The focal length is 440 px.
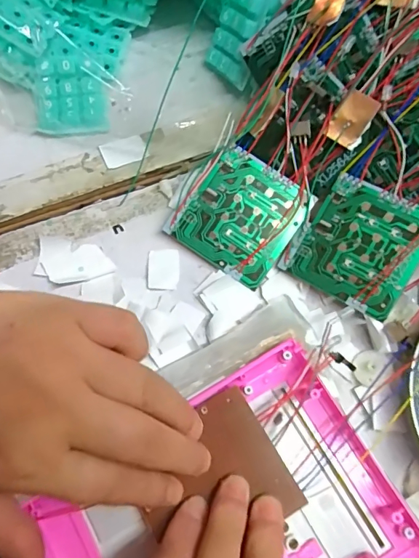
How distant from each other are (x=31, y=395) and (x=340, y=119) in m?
0.231

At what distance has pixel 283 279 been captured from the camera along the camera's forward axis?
11.50 inches

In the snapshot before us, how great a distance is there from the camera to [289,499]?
8.55 inches

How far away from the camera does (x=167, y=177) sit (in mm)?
312

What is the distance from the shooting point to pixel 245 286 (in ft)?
0.941

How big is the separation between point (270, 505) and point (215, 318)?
0.111m

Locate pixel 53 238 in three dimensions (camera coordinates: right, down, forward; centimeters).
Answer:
(-10.6, -2.7, 29.7)

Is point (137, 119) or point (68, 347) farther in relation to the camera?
point (137, 119)

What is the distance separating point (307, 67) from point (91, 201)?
16.6 cm

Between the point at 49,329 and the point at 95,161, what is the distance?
0.527ft

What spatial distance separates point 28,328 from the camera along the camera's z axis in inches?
6.95

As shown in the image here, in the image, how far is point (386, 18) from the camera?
0.821 feet

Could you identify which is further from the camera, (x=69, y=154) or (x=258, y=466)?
(x=69, y=154)

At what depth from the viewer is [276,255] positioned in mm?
287

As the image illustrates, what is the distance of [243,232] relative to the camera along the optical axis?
288mm

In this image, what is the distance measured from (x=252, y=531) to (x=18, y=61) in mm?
318

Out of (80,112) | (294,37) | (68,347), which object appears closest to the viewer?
(68,347)

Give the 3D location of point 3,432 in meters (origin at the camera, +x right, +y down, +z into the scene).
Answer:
(-0.076, 0.056, 0.161)

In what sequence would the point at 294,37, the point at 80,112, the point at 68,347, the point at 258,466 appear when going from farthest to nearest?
1. the point at 80,112
2. the point at 294,37
3. the point at 258,466
4. the point at 68,347

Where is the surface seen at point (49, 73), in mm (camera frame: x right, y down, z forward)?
(-112, -144, 306)

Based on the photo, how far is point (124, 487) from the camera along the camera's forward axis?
189 millimetres

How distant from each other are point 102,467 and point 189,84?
26.5 centimetres

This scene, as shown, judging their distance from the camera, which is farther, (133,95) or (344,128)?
(133,95)
